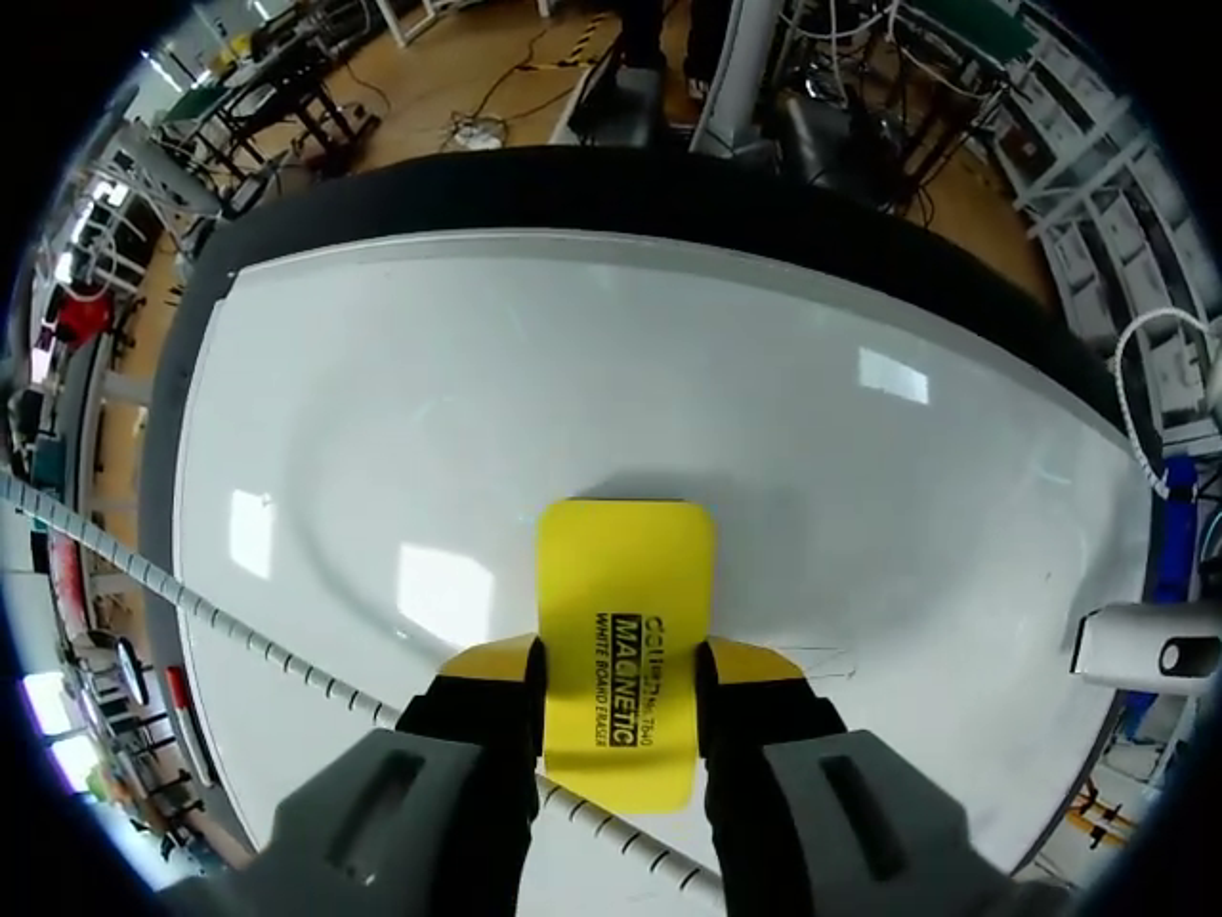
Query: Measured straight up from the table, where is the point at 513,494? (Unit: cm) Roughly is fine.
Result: 0
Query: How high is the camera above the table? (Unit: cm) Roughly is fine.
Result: 14
